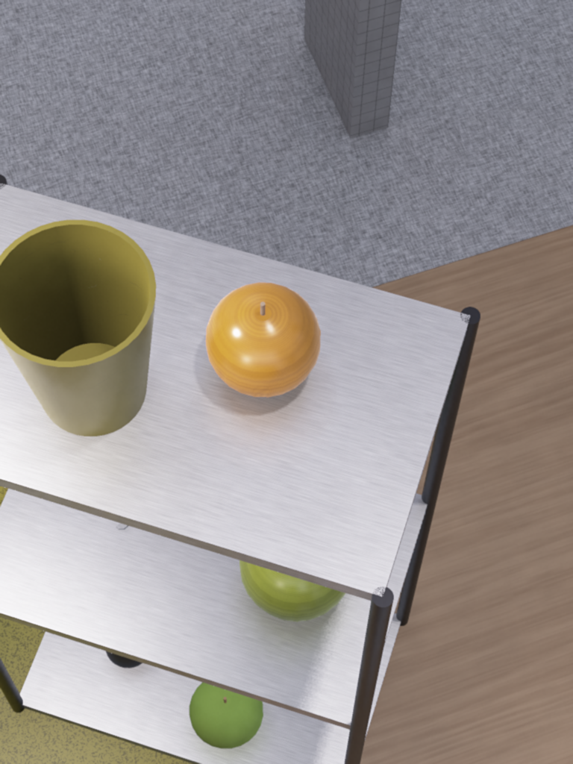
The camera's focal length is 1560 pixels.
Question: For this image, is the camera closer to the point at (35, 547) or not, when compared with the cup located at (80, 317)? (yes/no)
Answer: No.

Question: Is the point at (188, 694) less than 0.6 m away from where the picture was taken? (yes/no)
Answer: No.

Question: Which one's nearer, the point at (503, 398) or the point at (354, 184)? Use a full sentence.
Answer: Measured from the camera, the closer of the point at (503, 398) and the point at (354, 184) is the point at (503, 398).

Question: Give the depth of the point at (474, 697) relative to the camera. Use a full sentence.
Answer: The distance from the camera to the point at (474, 697) is 1.3 m.

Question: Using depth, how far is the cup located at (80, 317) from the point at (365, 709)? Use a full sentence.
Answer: The actual distance between the cup located at (80, 317) and the point at (365, 709) is close to 0.3 m.

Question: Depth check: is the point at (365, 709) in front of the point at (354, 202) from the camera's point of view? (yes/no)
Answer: Yes.

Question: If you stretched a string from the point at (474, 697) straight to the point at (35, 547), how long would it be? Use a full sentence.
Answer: The Euclidean distance from the point at (474, 697) to the point at (35, 547) measures 0.4 m.

